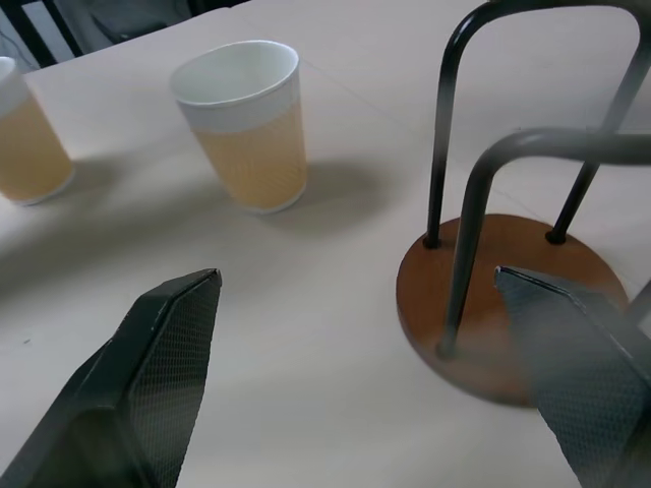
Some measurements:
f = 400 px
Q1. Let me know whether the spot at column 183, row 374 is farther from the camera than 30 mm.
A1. Yes.

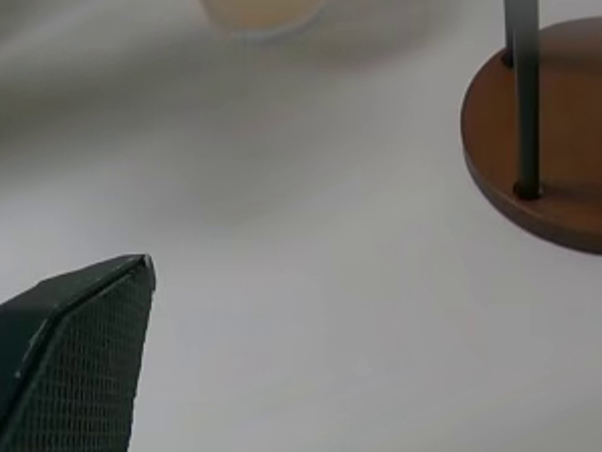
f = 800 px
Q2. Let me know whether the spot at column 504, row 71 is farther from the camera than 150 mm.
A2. Yes.

